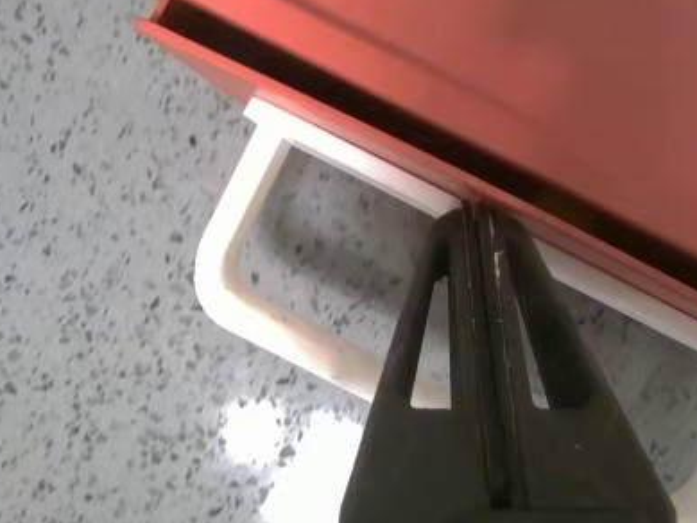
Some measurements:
Range to pixel 86,325, in mm? Digits only.

201

How far is pixel 85,251 from where the picture was taken, in mm? Digits only.

201

I'd like to know the distance between pixel 341,418 and pixel 439,70. I need it in mm. Digits only.

123

How far into the scene is pixel 341,418, counting from the camera, in mm? Digits only.

191

Please estimate how far pixel 276,257 lies from pixel 366,2. I need it in mm. Digits only.

101

